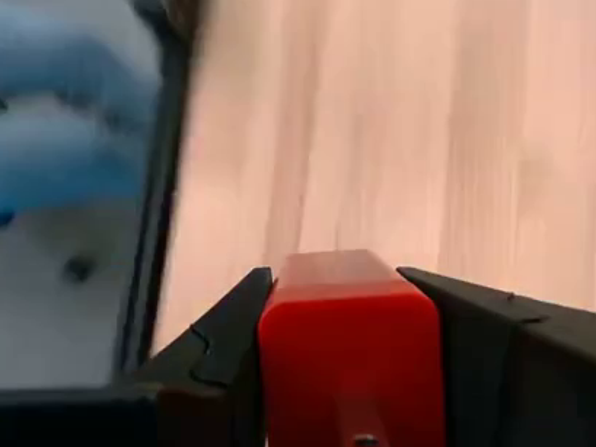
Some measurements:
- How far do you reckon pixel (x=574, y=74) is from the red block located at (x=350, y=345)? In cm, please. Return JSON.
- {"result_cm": 32.7}
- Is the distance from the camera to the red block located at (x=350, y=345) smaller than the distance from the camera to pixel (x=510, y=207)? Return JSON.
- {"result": true}
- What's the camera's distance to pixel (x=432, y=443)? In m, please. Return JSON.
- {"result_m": 0.079}
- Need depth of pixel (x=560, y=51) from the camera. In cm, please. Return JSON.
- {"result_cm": 32.4}
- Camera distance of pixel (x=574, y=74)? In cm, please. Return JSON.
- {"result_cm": 32.1}
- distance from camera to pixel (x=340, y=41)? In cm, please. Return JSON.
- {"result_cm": 34.9}
